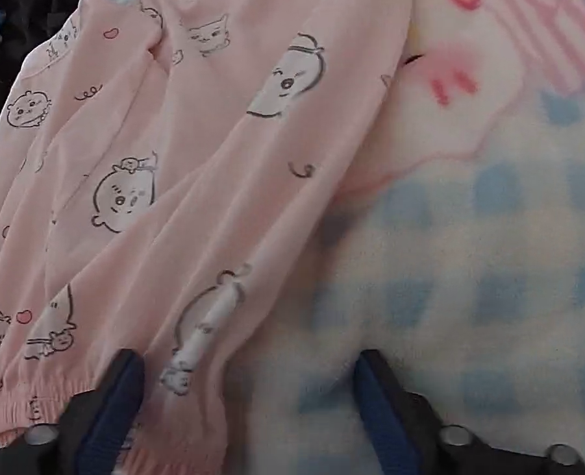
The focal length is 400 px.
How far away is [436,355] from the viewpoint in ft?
0.309

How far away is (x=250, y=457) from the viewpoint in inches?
4.19

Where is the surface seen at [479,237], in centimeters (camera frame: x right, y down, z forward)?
(5.0, 0.0, 9.8)

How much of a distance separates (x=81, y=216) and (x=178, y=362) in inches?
3.70

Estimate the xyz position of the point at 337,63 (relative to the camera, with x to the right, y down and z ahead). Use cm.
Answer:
(1.6, -5.8, 12.5)

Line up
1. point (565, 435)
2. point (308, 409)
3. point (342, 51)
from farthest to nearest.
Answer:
1. point (342, 51)
2. point (308, 409)
3. point (565, 435)

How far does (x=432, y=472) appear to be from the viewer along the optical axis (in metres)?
0.065

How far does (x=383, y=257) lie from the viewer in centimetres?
11.0

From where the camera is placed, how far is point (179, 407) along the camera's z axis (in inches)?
4.16

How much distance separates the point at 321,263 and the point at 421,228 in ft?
0.104

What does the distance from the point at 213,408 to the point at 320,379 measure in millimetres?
32

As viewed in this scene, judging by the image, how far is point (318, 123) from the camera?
122mm

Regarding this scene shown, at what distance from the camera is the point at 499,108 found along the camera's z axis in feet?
0.364

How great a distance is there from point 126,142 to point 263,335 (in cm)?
11.0

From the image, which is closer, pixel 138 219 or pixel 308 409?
pixel 308 409

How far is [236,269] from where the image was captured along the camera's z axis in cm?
11.4

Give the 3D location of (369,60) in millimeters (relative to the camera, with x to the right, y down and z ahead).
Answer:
(28, -63, 130)

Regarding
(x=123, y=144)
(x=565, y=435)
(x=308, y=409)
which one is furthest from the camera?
(x=123, y=144)

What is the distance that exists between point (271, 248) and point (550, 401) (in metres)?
0.085

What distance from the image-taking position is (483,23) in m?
0.129

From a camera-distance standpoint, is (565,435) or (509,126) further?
(509,126)

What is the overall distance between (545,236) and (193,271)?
10.0 cm
